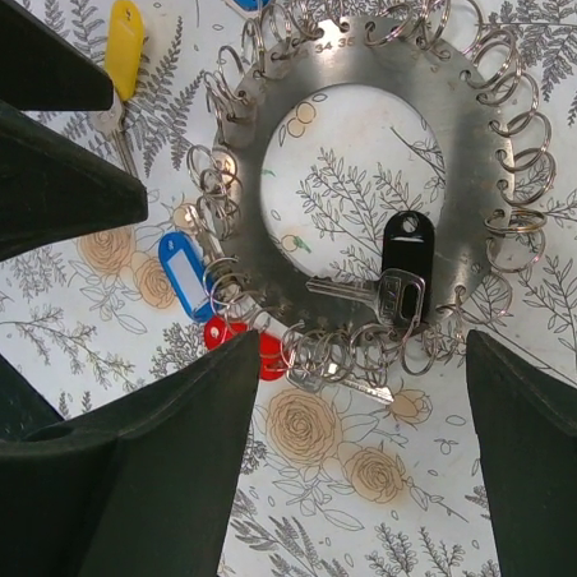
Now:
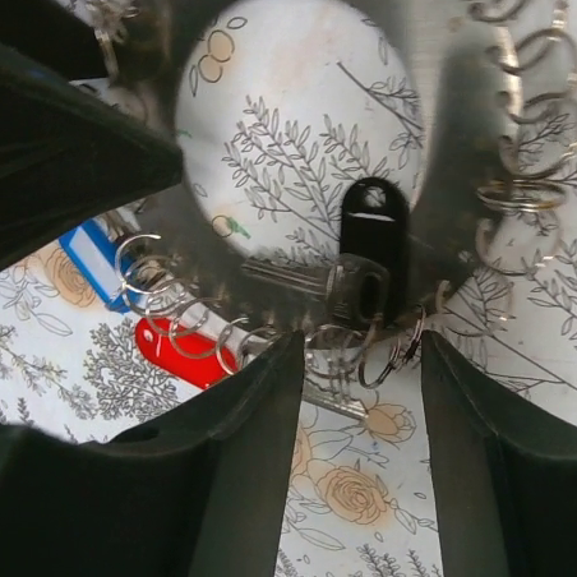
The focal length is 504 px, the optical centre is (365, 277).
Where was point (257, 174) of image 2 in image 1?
[322, 203]
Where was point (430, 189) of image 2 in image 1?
[450, 217]
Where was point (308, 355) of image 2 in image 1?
[351, 351]
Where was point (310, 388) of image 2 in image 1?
[350, 377]
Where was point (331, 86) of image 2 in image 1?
[384, 143]
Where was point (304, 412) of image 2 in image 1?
[340, 399]
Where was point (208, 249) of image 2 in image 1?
[277, 260]
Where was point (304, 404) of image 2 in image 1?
[341, 391]
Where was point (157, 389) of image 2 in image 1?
hidden
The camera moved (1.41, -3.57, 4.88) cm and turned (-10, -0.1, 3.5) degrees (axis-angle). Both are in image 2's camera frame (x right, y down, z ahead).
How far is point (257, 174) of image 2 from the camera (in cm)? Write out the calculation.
Same point in image 1: (322, 203)
Lens distortion: small
Without the rotation = (322, 203) rotated by (10, 0.1, -3.5) degrees = (314, 113)
Disparity in y = 113 - 174 = -61 px
Pixels from centre = 113 - 277 = -164 px
Depth = (focal length · move down - pixels from centre · move ahead) / disparity = (504 · (-3.57) - (-164) · 4.88) / (-61) = (-1799.28 - (-800.32)) / (-61) = -998.96 / (-61) = 16.4 cm
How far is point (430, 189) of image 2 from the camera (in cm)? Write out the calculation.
Same point in image 1: (450, 217)
Lens distortion: small
Without the rotation = (450, 217) rotated by (10, 0.1, -3.5) degrees = (447, 120)
Disparity in y = 120 - 189 = -69 px
Pixels from centre = 120 - 277 = -157 px
Depth = (focal length · move down - pixels from centre · move ahead) / disparity = (504 · (-3.57) - (-157) · 4.88) / (-69) = (-1799.28 - (-766.16)) / (-69) = -1033.12 / (-69) = 15.0 cm
